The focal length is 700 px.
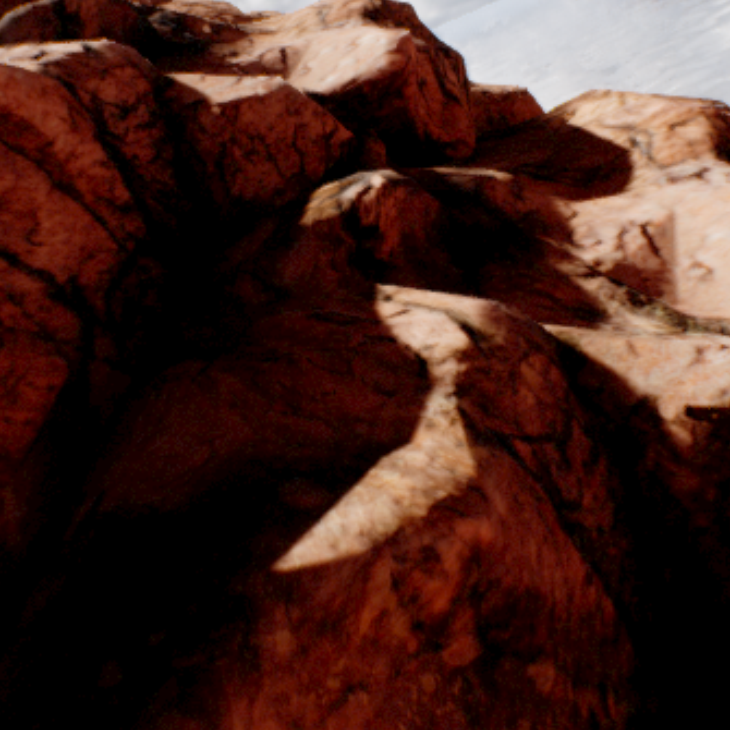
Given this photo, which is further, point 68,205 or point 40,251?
point 68,205

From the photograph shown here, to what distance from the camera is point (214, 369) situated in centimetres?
1488

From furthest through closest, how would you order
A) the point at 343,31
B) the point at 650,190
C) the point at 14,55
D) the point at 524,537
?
1. the point at 343,31
2. the point at 650,190
3. the point at 14,55
4. the point at 524,537

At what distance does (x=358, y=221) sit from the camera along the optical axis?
730 inches

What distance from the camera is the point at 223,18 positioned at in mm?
39840

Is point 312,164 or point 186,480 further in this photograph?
point 312,164

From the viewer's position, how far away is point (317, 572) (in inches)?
362

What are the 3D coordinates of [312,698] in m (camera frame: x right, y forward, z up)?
(-0.64, 8.45, -3.64)

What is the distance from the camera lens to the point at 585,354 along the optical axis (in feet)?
53.9

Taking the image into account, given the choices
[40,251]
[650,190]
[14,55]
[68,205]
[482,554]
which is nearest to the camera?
[482,554]

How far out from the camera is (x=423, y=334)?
15211 mm

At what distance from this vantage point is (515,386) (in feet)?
48.8

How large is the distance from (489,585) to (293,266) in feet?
33.5

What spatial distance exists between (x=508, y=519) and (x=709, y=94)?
83.9 meters

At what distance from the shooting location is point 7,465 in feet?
43.3

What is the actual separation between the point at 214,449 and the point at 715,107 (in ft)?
76.5

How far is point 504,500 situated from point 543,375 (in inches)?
178

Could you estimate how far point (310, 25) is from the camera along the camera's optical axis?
30.0 metres

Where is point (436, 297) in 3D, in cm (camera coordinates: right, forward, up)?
(164, 1652, 167)

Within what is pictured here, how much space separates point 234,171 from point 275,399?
9.91 meters

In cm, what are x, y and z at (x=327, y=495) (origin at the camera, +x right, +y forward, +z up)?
(-60, 1081, -187)

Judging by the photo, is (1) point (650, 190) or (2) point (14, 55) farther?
(1) point (650, 190)

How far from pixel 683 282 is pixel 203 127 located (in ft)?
48.6
